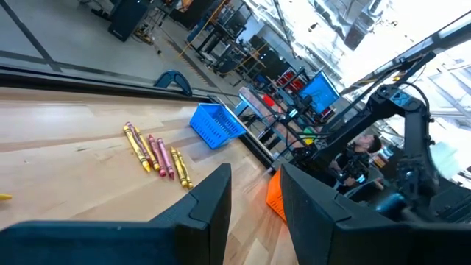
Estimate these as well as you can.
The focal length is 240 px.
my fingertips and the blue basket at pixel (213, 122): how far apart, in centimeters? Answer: Distance is 44.5 cm.
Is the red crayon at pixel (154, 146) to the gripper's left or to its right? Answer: My answer: left.
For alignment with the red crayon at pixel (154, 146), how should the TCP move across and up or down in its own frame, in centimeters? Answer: Aligning the claw with the red crayon at pixel (154, 146) in gripper coordinates takes 14.9 cm to the left and 10.0 cm down.
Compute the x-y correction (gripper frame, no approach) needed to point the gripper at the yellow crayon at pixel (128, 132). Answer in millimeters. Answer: Move 183 mm to the left and 69 mm down.
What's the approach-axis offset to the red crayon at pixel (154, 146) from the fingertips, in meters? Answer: It's 0.271 m.
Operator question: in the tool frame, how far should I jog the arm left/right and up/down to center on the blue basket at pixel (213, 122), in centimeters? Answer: The alignment correction needed for the blue basket at pixel (213, 122) in the end effector's frame is 6.5 cm to the left and 10.5 cm down.
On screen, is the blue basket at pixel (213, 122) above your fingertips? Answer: Yes.
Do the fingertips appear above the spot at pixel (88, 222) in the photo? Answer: Yes.
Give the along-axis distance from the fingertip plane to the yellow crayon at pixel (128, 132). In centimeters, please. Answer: Estimated 25.7 cm.
